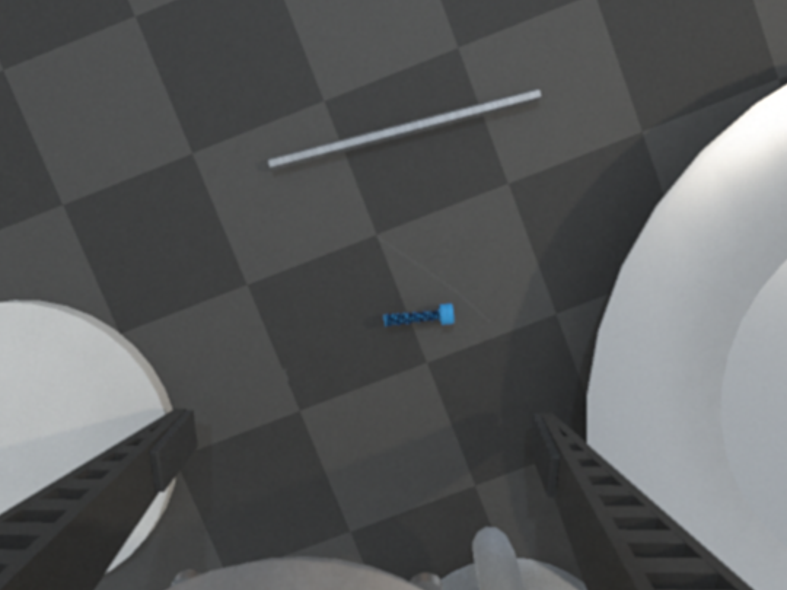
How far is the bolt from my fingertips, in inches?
1.5
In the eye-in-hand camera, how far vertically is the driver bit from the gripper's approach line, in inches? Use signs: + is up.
+3.5
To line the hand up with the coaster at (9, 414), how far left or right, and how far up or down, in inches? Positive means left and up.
[+4.4, +0.0]
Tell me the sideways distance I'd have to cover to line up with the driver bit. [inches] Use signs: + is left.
-0.5
